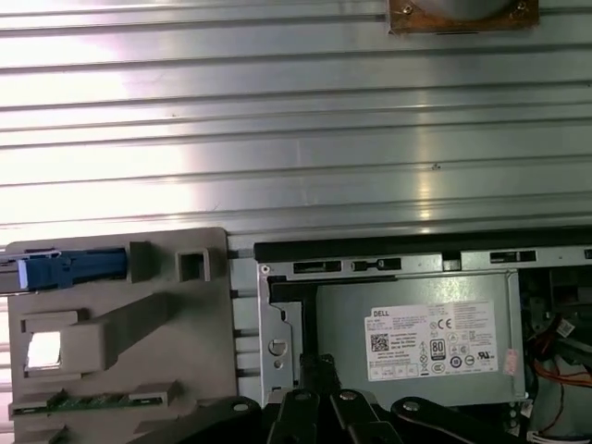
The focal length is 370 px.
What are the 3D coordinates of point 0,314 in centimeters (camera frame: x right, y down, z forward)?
(-29.3, 8.8, 35.8)

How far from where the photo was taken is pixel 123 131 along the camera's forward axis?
36.7 centimetres

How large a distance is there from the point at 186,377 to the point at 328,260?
0.233 m

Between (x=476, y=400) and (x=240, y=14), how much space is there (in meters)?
0.393

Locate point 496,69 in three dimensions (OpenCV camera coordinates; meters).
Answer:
(0.210, -0.164, 0.379)

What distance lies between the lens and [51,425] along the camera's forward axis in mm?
345

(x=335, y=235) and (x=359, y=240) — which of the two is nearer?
(x=359, y=240)

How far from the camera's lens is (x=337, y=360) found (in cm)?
21.0

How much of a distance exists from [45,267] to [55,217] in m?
0.181

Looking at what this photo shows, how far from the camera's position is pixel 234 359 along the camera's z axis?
357mm

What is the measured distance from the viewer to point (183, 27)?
37.1 cm

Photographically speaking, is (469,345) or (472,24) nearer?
(469,345)

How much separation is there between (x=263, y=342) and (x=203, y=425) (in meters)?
0.098

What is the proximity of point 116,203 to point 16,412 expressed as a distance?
20.7 centimetres

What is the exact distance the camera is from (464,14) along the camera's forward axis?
1.182 feet

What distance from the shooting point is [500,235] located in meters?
0.206

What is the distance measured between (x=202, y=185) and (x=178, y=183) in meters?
0.024

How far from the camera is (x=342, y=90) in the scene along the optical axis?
374 mm

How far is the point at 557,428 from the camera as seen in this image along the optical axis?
1.101 ft

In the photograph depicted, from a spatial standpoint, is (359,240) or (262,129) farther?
(262,129)

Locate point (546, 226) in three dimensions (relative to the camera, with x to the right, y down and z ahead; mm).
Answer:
(258, 0, 374)
